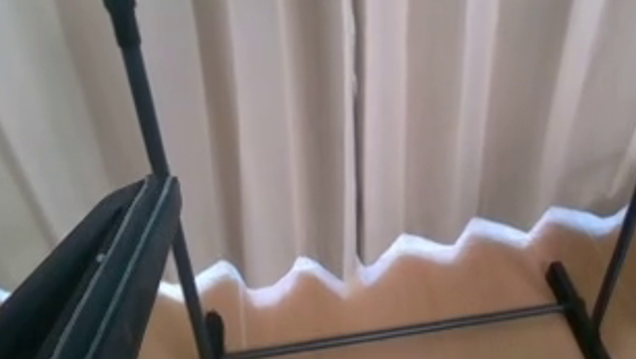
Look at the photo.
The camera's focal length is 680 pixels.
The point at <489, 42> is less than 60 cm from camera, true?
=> No.
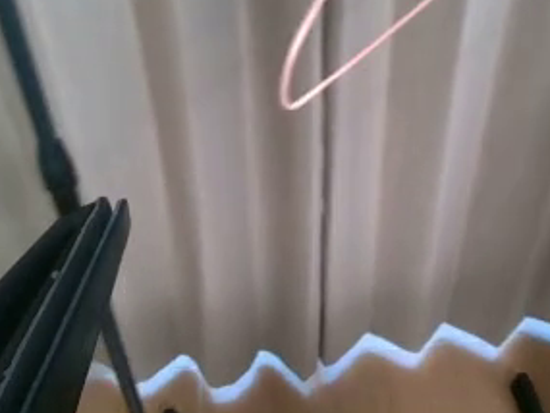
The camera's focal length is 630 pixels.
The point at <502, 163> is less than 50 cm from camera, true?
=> No.
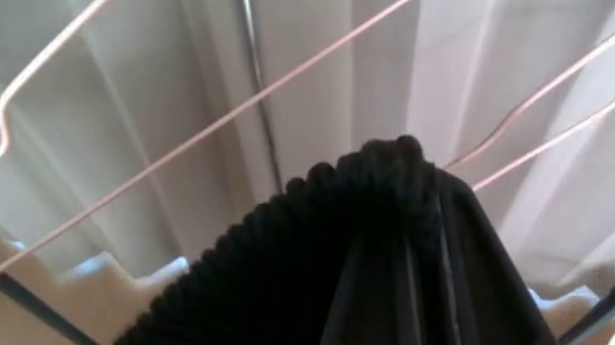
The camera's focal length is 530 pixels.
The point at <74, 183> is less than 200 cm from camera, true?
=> Yes.
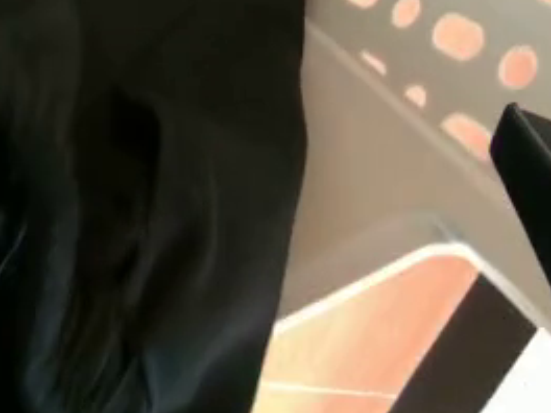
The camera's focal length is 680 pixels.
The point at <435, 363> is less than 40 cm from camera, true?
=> No.
